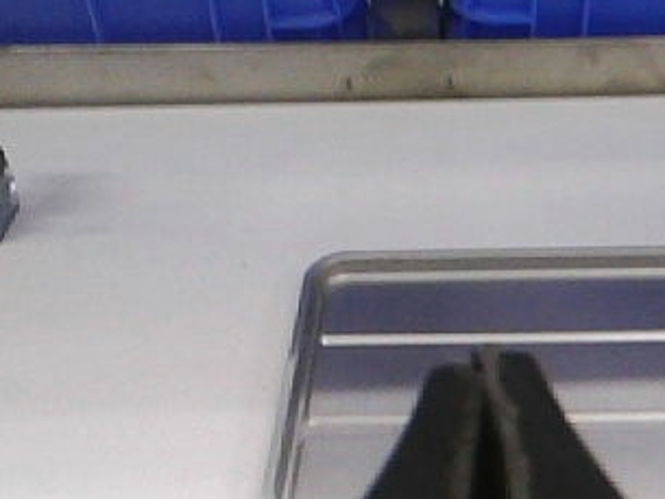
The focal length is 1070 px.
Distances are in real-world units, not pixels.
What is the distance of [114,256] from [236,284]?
62mm

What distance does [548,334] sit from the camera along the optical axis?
427 mm

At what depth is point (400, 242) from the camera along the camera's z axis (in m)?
0.490

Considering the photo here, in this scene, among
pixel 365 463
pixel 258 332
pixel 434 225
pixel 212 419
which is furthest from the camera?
pixel 434 225

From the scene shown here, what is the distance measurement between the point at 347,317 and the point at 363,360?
0.027 metres

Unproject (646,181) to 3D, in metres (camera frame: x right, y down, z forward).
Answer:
(0.154, -0.032, 0.514)

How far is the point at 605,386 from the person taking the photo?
15.77 inches

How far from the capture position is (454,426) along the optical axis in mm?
98

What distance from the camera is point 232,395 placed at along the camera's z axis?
42.1 centimetres

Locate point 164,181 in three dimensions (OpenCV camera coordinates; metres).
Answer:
(-0.083, -0.034, 0.547)

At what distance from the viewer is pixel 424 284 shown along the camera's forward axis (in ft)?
1.505

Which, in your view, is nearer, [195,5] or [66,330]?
[66,330]

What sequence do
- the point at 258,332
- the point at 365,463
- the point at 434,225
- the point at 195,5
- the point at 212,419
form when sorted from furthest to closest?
the point at 195,5
the point at 434,225
the point at 258,332
the point at 212,419
the point at 365,463

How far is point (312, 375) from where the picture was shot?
421mm

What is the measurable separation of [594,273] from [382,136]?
158 millimetres

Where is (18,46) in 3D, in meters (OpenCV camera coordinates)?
(-0.171, -0.112, 0.610)

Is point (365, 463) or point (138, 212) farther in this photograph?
point (138, 212)

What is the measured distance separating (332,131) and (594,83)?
149mm

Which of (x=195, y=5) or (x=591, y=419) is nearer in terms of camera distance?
(x=591, y=419)

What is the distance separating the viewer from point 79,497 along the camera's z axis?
0.388m

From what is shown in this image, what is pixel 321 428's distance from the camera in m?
0.399

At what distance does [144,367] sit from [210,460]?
0.194 feet

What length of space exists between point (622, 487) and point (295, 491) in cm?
11.0
